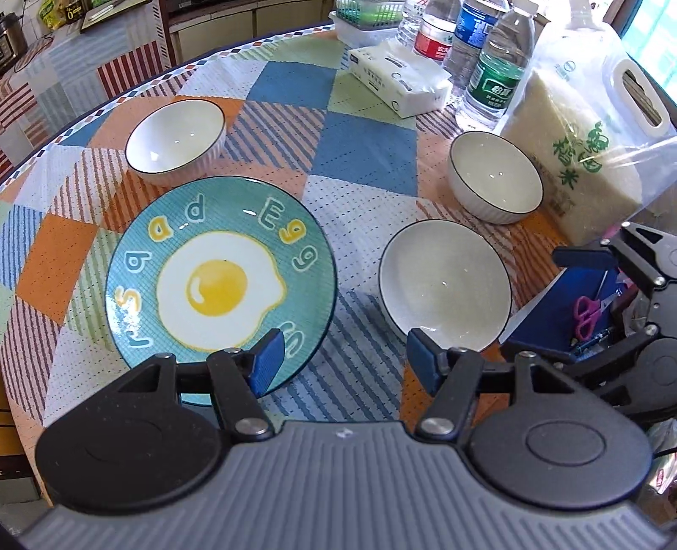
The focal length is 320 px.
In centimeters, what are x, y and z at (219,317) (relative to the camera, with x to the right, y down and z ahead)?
(-10.2, 4.7, 24.6)

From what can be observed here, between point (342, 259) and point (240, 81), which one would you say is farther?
point (240, 81)

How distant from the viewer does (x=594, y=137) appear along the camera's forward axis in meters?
0.25

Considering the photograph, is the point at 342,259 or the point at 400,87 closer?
the point at 342,259

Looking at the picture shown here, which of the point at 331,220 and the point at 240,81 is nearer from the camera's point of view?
the point at 331,220

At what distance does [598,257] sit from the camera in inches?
6.95

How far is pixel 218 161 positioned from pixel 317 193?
130 mm

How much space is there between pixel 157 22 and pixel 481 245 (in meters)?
1.27

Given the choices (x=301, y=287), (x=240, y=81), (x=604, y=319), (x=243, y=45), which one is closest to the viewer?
(x=301, y=287)

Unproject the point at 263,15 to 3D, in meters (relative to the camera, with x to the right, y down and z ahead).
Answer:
(-0.329, -1.034, 1.001)

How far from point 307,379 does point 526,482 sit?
0.23m

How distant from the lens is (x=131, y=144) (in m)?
0.28

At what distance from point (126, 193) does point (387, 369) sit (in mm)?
358

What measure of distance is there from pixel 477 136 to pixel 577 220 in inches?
6.45

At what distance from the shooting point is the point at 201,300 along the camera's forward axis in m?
0.25

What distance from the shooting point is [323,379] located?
0.847ft

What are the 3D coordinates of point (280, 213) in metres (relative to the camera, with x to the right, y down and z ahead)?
(-0.055, -0.043, 0.279)

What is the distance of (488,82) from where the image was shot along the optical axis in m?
0.33

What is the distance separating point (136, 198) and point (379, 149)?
1.010 feet

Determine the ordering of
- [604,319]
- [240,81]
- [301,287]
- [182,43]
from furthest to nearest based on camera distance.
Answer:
[182,43], [240,81], [604,319], [301,287]

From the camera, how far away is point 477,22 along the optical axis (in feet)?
0.97

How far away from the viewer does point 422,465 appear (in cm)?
4.8

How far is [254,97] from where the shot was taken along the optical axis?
40.6cm
